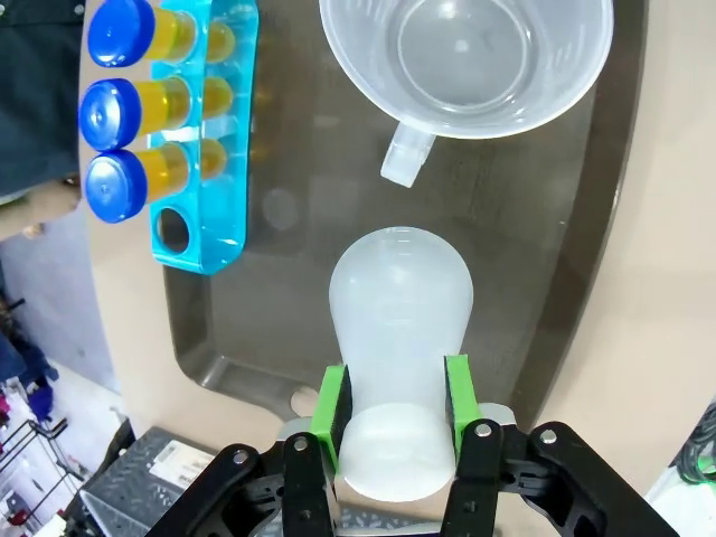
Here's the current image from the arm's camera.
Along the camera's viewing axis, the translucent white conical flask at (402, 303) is 0.175m out.
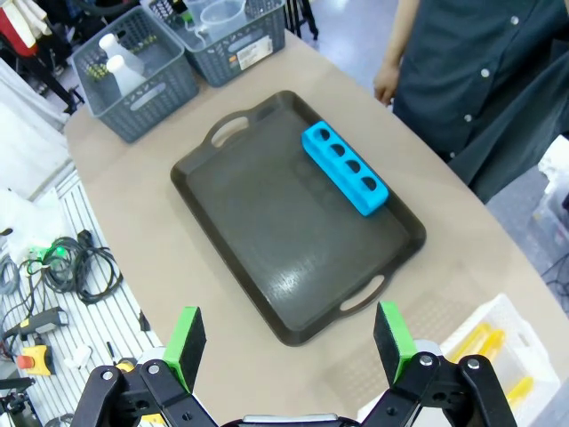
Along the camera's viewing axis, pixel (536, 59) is 0.349m out.
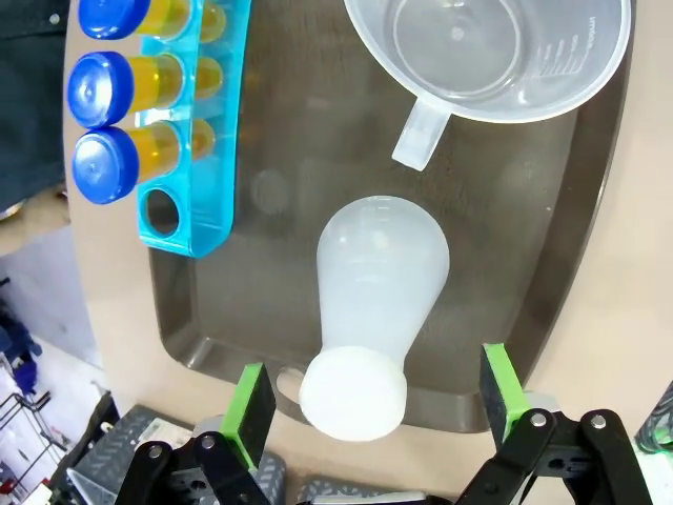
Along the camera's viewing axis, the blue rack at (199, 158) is 0.202m out.
